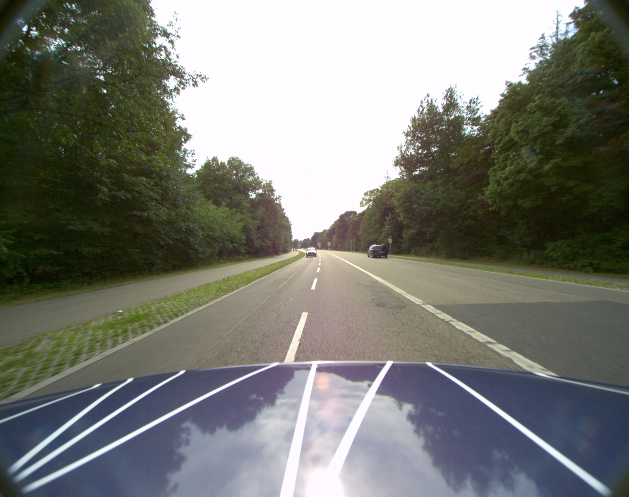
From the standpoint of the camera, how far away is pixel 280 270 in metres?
17.1

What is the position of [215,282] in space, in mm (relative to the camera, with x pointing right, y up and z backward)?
(-5179, -1631, -11426)

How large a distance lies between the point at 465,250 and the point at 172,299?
24975 millimetres

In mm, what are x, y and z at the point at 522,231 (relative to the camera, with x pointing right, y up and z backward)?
(15386, 1461, -16474)

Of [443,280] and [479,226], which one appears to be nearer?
[443,280]

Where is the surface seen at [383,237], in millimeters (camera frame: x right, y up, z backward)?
(14000, 2781, -45385)

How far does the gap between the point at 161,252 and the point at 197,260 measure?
3.86m

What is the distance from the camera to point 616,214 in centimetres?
1174

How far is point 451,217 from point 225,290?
72.4 feet

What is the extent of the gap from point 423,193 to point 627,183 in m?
17.0

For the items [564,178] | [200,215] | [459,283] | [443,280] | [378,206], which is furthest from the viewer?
[378,206]

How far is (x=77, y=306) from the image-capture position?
6.94 metres

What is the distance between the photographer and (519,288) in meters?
7.82

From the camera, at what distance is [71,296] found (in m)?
8.28

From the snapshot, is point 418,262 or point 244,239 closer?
point 418,262

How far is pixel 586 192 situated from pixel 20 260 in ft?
80.3

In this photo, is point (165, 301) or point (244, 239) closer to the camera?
point (165, 301)

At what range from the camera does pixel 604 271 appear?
11.0m

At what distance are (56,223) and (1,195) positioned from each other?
2.52m

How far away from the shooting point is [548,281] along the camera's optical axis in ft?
29.3

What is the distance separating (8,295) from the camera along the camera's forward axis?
303 inches

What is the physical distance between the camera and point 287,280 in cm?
1170

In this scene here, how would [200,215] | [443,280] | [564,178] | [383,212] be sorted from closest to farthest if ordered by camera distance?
[443,280] → [564,178] → [200,215] → [383,212]
